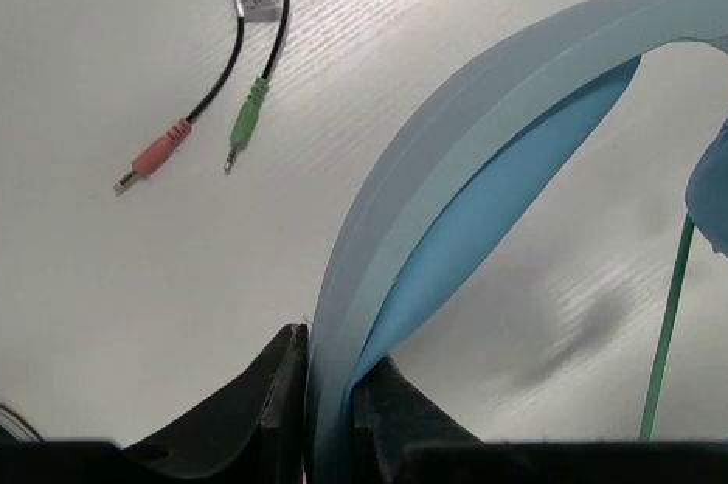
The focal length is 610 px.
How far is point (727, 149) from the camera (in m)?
0.141
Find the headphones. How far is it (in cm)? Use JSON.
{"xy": [478, 151], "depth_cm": 9.8}
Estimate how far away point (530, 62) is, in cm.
9.9
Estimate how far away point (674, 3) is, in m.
0.096
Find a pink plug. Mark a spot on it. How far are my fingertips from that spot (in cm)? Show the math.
Where the fingertips would meet: at (329, 338), depth ≈ 14.9 cm
Pink plug: at (154, 155), depth ≈ 29.4 cm
Ahead = object depth - fingertip depth = 29.4 - 14.9 = 14.5 cm
Right of the fingertips ≈ -9.1 cm
Down from the fingertips ≈ -7.3 cm
Straight-line distance = √(ahead² + right² + down²) = √(14.5² + (-9.1)² + (-7.3)²) = 18.6 cm
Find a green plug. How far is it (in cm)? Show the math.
Position in the image: (247, 117)
Edge pixels: (227, 173), (263, 77)
Apparent size = √((263 - 227)² + (173 - 77)²) = 103 px
Real size ≈ 5.0 cm
Distance from the camera = focal length · real size / apparent size = 610 · 5.0 / 103 = 29.6 cm
